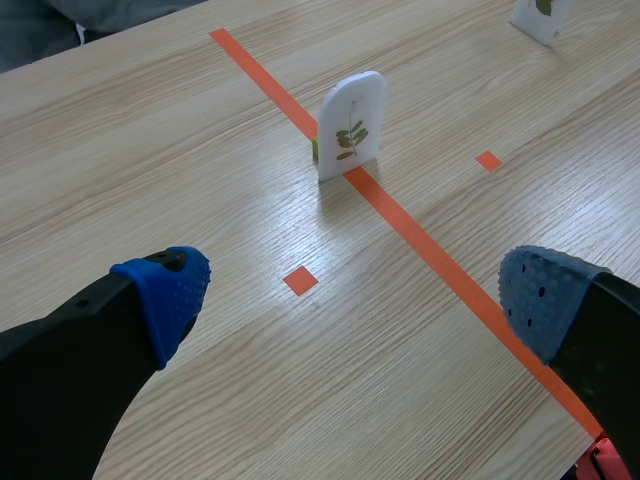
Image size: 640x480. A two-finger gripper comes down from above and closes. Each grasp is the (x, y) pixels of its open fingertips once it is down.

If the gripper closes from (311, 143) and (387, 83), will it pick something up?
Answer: Yes

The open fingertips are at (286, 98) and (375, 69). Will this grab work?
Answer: No

